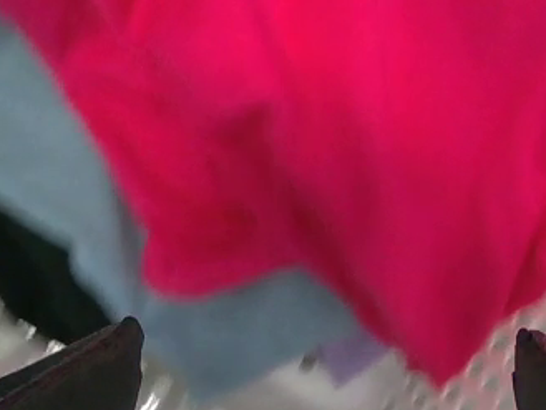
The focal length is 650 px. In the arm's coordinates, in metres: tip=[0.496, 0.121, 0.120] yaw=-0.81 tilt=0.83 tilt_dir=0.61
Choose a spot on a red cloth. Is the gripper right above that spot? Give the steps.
Red cloth: at (432, 83)
Going straight down, the gripper lands at: (306, 310)
Offset right in the picture ≈ 0.030 m
Offset up in the picture ≈ 0.064 m
Picture right, in the arm's axes = (cos(yaw), sin(yaw)) = (cos(-0.81), sin(-0.81)) = (0.689, -0.724)
Picture up, in the arm's axes = (-sin(yaw), cos(yaw)) = (0.724, 0.689)
Move = offset right × picture right + offset up × picture up = 0.030 × (0.689, -0.724) + 0.064 × (0.724, 0.689) = (0.067, 0.022) m
Goal = tip + move = (0.496, 0.121) + (0.067, 0.022) = (0.563, 0.143) m
Distance to move = √(0.067² + 0.022²) = 0.071 m
Lined up (within 0.02 m)? 0.071 ≥ 0.02, so no
